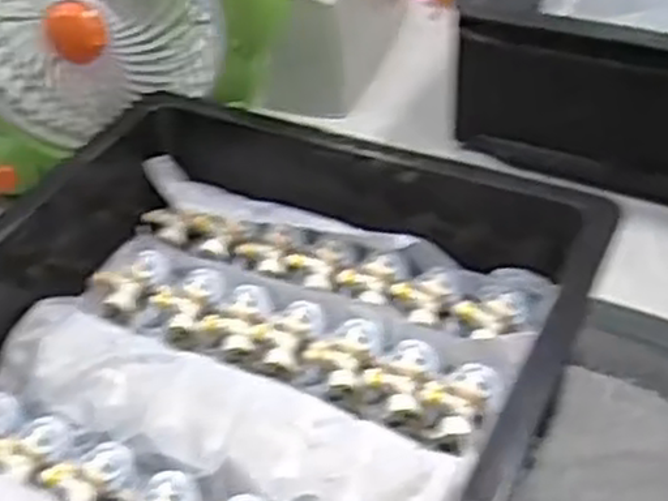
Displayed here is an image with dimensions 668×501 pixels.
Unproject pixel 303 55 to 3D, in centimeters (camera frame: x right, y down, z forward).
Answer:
(-2.3, -14.5, 69.8)

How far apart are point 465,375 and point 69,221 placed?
0.255 meters

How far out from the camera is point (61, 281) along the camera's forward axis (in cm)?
55.1

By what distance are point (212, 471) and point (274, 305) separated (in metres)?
0.115

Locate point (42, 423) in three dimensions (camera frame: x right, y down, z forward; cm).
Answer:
(-14.5, 8.5, 46.7)

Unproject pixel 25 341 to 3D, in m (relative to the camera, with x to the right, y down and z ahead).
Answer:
(-0.167, 0.049, 0.509)

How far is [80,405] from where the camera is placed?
47.6cm

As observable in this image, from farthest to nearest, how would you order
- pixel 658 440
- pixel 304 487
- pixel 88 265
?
pixel 88 265
pixel 658 440
pixel 304 487

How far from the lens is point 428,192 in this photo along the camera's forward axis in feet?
2.066

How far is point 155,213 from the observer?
0.593 m

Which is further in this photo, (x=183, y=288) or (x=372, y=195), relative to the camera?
(x=372, y=195)

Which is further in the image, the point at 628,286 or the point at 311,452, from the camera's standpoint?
the point at 628,286

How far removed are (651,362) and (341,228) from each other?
0.638 feet

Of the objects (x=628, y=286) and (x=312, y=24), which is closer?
(x=628, y=286)

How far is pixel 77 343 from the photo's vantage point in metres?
0.507

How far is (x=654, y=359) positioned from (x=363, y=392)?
0.562 ft

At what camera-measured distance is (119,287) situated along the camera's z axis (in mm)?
546

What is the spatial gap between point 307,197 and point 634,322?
21.8 cm

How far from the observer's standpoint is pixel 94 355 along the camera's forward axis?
499 mm

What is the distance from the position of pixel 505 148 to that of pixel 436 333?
227mm

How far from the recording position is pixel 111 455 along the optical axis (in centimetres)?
45.5

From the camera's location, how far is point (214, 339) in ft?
1.717

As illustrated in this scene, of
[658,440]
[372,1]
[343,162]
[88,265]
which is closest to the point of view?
[658,440]
